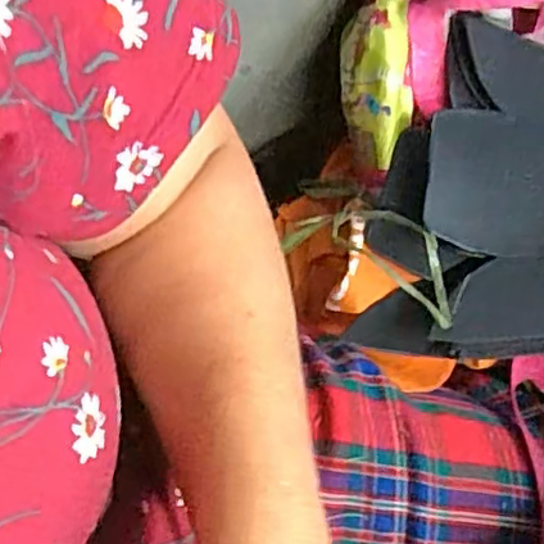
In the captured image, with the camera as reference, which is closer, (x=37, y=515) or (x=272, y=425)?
(x=37, y=515)

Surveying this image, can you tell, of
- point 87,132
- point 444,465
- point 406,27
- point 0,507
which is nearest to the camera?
point 0,507

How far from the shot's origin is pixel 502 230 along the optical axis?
0.492 meters

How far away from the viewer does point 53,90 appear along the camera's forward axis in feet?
0.718

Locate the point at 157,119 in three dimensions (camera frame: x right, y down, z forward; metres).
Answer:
(-0.037, -0.050, 0.260)

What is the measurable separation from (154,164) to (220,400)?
0.084 m

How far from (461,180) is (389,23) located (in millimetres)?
113

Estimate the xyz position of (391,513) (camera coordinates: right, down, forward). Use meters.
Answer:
(0.069, 0.139, 0.421)

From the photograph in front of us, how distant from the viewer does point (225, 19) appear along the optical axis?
260mm

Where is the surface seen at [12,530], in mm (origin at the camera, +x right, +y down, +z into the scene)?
(-75, 75, 221)

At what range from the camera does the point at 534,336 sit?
0.466 meters

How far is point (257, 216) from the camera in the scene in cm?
32.1

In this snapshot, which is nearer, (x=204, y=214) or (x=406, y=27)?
(x=204, y=214)

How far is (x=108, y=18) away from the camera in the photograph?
23.1 centimetres

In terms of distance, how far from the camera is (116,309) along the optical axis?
311 mm

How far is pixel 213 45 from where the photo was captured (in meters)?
0.257

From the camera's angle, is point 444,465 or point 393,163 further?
point 393,163

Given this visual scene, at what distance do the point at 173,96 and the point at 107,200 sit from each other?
0.041 meters

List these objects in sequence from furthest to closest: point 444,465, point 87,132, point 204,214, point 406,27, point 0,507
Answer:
point 406,27 → point 444,465 → point 204,214 → point 87,132 → point 0,507

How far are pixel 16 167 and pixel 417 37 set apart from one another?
1.252 ft

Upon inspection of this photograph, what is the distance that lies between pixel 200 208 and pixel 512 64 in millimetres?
311

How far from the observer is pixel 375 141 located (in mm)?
524

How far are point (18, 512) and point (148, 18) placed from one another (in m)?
0.150
